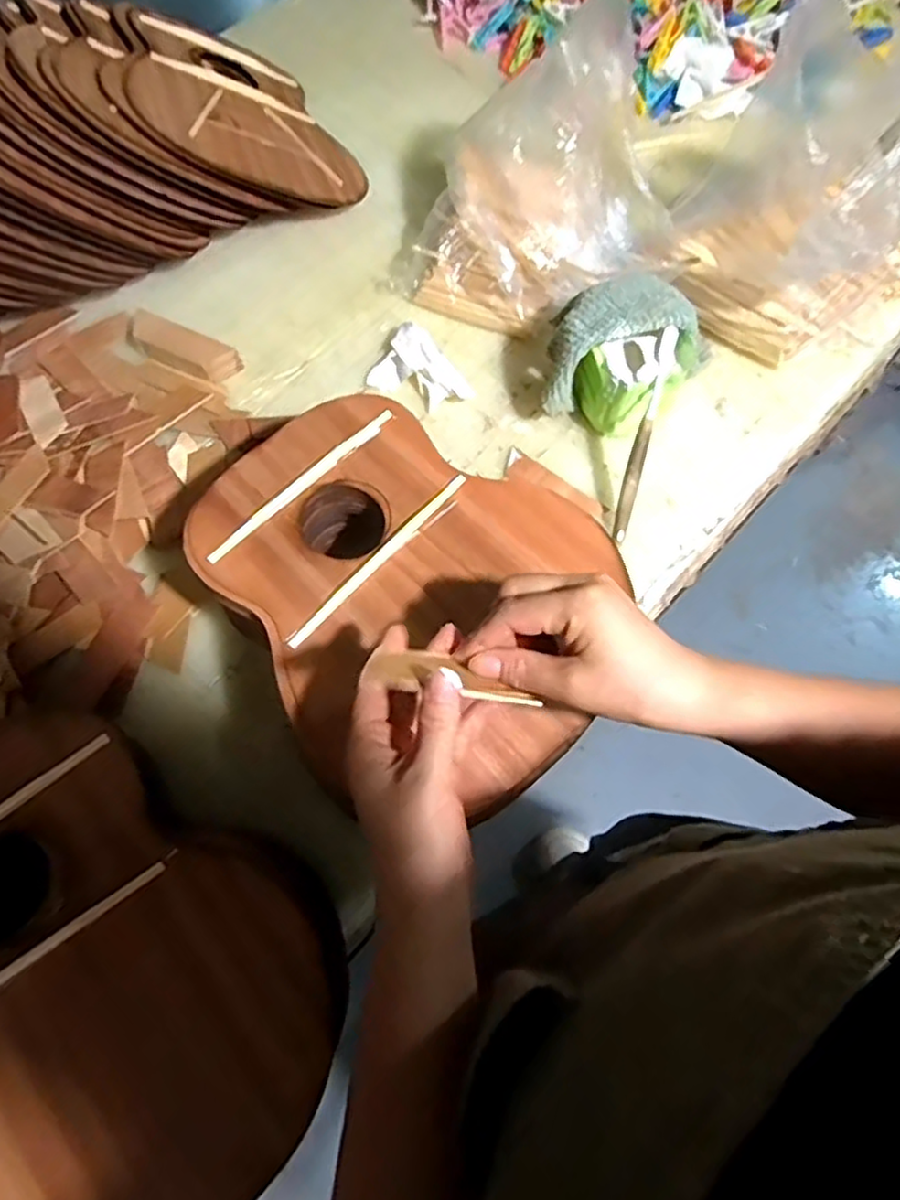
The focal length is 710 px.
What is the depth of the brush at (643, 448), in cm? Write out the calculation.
Edges: (673, 325), (616, 545)
Actual span parallel to the image plane ≈ 19.3 cm
Apparent span = √((673 - 616)² + (545 - 325)²) = 227 px
Depth = focal length · actual span / apparent span = 710 · 19.3 / 227 = 60.4 cm
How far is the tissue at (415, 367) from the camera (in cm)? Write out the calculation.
Edges: (385, 346), (472, 396)
Actual span parallel to the image plane ≈ 9.6 cm
Apparent span = √((472 - 385)² + (396 - 346)²) = 100 px
Depth = focal length · actual span / apparent span = 710 · 9.6 / 100 = 68.2 cm
